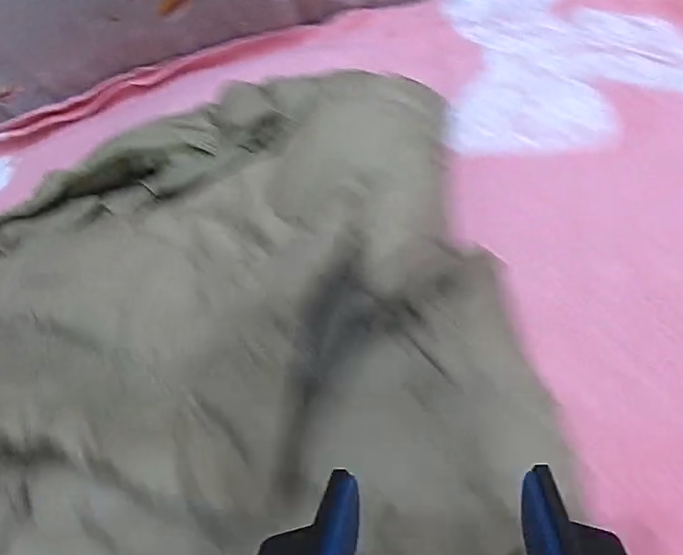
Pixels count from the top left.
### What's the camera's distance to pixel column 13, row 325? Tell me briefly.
Close to 31.3 cm.

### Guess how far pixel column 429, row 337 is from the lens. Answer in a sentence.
It's roughly 21.1 cm from the lens.

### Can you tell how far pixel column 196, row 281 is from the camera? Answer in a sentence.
Pixel column 196, row 281 sits about 28.1 cm away.

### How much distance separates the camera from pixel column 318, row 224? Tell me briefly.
28.0 cm, roughly.

